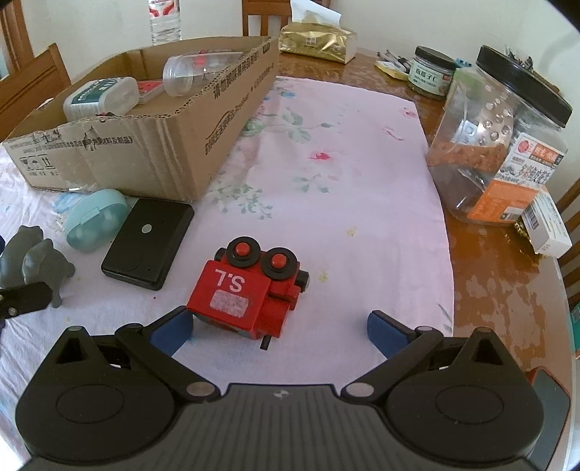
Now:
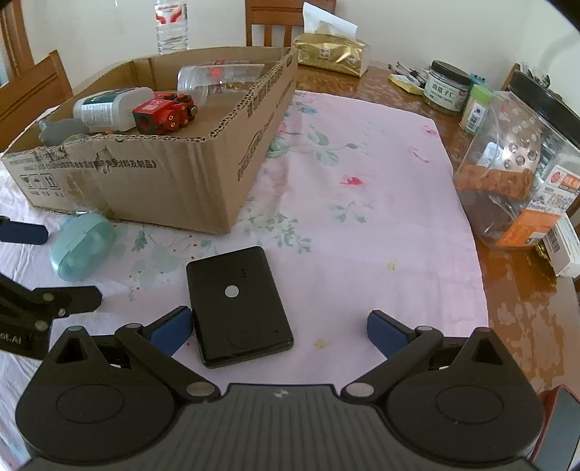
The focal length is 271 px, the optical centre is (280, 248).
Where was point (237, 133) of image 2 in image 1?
[203, 111]
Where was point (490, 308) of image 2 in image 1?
[457, 279]
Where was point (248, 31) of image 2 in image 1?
[245, 22]
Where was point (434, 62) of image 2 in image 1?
[418, 48]
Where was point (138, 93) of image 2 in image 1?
[123, 82]
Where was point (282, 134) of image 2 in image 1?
[259, 116]
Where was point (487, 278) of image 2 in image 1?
[455, 249]
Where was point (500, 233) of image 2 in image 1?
[471, 206]
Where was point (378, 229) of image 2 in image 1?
[340, 199]
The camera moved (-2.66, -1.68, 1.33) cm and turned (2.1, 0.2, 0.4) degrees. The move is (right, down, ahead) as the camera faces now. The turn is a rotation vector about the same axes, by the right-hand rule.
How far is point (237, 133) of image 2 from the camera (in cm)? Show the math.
In image 1: (203, 111)
Lens distortion: too large to triangulate
Estimated depth ≈ 14.4 cm
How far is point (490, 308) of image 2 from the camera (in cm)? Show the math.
In image 1: (457, 279)
Lens distortion: too large to triangulate
Estimated depth ≈ 15.2 cm
